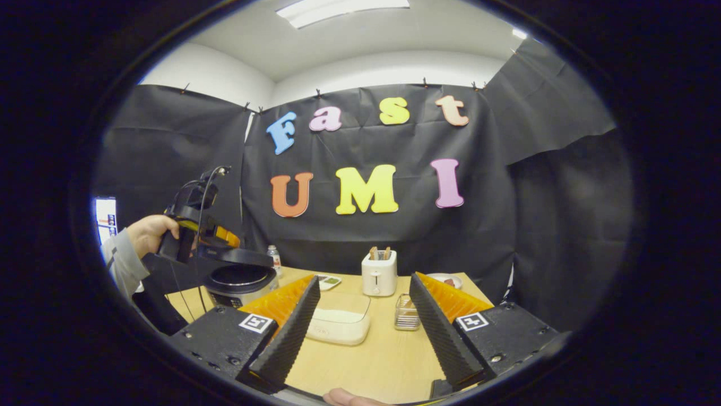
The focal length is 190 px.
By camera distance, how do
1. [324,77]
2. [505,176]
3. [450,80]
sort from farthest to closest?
1. [324,77]
2. [450,80]
3. [505,176]

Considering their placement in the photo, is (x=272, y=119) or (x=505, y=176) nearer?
(x=505, y=176)

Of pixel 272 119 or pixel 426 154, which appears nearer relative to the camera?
pixel 426 154

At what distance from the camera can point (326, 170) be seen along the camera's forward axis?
3.686ft

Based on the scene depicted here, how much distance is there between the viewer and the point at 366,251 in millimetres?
1032

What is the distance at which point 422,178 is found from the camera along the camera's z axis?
1.001 metres

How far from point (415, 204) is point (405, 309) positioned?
27.53 inches

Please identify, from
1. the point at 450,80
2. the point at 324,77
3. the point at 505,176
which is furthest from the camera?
the point at 324,77

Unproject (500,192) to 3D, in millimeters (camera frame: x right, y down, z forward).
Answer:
(842, -75, 854)

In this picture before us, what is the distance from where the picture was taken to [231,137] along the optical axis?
1.074 meters

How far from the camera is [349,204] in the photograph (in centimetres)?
108.1

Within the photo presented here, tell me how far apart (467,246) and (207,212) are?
5.379 feet

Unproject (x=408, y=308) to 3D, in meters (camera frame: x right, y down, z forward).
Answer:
(0.129, 0.322, 0.401)

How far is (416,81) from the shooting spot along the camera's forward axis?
113.5 cm

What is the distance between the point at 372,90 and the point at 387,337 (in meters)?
1.577

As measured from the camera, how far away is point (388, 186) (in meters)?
1.052

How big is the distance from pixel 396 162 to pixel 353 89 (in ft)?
2.553

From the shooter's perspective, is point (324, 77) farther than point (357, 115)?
Yes

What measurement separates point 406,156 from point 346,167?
0.373m

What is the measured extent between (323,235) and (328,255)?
14.3 centimetres

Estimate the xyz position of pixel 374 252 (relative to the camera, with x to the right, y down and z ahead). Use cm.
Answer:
(5.8, 23.9, 74.5)

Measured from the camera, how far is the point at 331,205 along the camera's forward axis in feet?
3.590

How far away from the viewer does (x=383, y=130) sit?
107.8 centimetres
